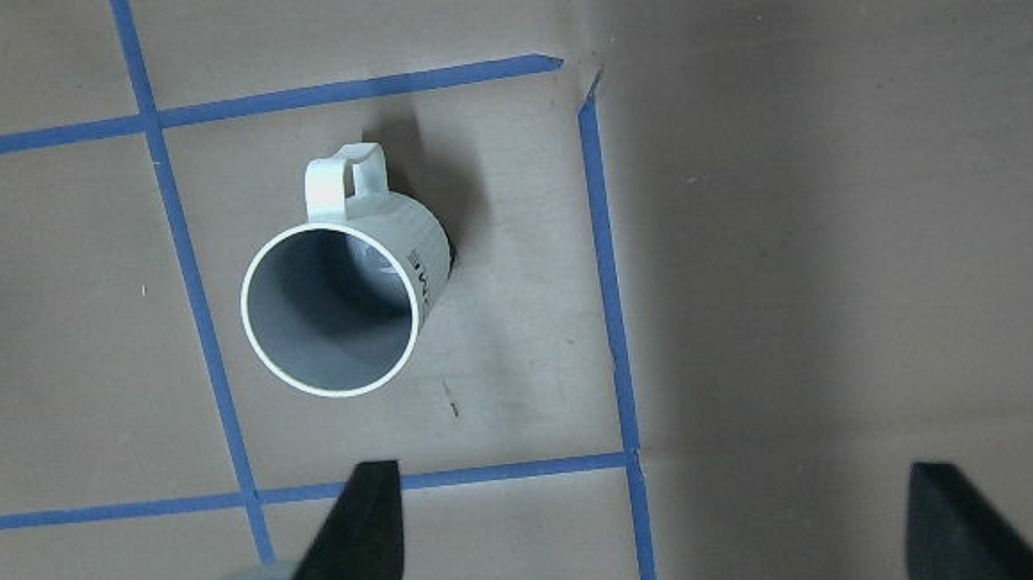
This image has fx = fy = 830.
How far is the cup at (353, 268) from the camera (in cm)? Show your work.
Physical size ≈ 11.4 cm
Edge pixels: (287, 381), (398, 193)
Size in the image = √((398 - 287)² + (381 - 193)²) = 218 px
Depth = focal length × physical size / size in the image = 830 × 11.4 / 218 = 43.4 cm
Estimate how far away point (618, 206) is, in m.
0.46
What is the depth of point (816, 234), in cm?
45.9
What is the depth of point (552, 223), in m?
0.46
